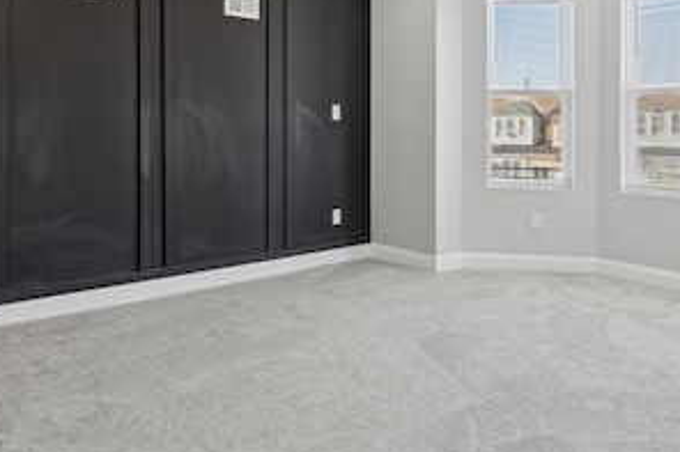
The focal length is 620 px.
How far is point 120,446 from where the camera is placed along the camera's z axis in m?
2.43

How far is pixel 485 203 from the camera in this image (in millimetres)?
5489

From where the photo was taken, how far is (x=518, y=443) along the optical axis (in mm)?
2462

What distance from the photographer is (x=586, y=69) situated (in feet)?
16.8

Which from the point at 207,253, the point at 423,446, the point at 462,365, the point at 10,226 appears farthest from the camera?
the point at 207,253

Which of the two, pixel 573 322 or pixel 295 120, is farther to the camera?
pixel 295 120

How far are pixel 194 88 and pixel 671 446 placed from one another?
3.68 meters

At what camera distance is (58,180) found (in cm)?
403

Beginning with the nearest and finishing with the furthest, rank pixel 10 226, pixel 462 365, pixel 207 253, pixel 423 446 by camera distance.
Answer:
pixel 423 446, pixel 462 365, pixel 10 226, pixel 207 253

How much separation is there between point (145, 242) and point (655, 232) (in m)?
3.85

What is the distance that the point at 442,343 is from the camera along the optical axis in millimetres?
3611

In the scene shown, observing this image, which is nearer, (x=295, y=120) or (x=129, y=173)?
(x=129, y=173)

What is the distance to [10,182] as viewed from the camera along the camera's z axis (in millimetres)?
3842

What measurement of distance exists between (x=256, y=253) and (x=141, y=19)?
2033 mm

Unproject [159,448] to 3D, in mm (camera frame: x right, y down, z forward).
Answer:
(-667, 801, 2417)

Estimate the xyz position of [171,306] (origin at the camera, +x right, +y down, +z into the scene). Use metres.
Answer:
(-1.16, 0.52, 4.35)

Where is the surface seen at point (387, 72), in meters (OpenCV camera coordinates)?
(0.43, -1.43, 5.61)

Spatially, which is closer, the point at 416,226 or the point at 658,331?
the point at 658,331

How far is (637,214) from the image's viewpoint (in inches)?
197

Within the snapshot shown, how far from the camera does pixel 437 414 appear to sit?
2716 mm

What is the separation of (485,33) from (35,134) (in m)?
3.66

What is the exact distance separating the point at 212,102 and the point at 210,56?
0.35 meters

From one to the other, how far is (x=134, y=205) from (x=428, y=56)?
271cm
